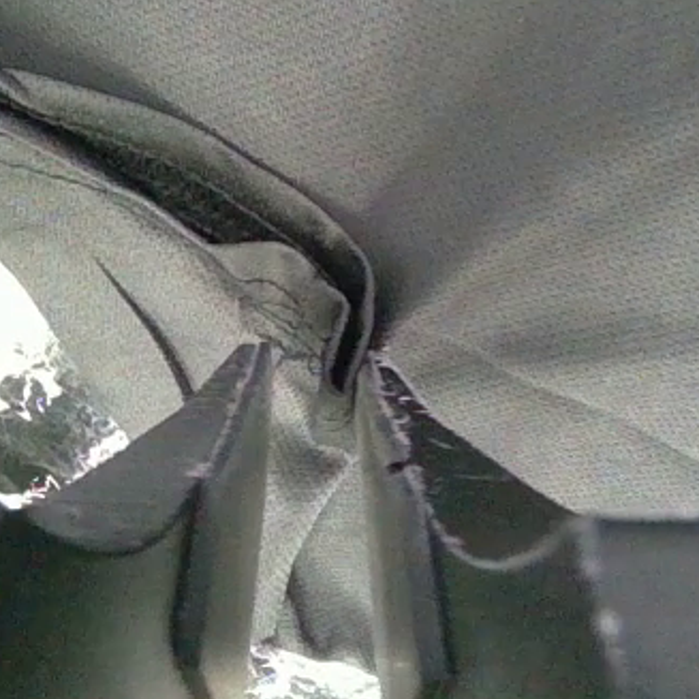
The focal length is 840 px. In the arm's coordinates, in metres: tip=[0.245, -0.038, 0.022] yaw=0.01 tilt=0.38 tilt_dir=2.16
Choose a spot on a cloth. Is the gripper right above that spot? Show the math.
Cloth: pixel (563, 78)
Going straight down, the gripper lands at: (330, 321)
Gap right in the image ≈ 0.036 m
Gap up in the image ≈ 0.053 m
Image right, in the arm's axes = (cos(yaw), sin(yaw)) = (cos(0.01), sin(0.01)) = (1.000, 0.010)
Image up, in the arm's axes = (-sin(yaw), cos(yaw)) = (-0.010, 1.000)
Move = gap right × image right + gap up × image up = 0.036 × (1.000, 0.010) + 0.053 × (-0.010, 1.000) = (0.035, 0.053) m
New position = tip + move = (0.245, -0.038) + (0.035, 0.053) = (0.280, 0.015) m
Length of the move = √(0.035² + 0.053²) = 0.064 m
Lined up (within 0.02 m)? 0.064 ≥ 0.02, so no
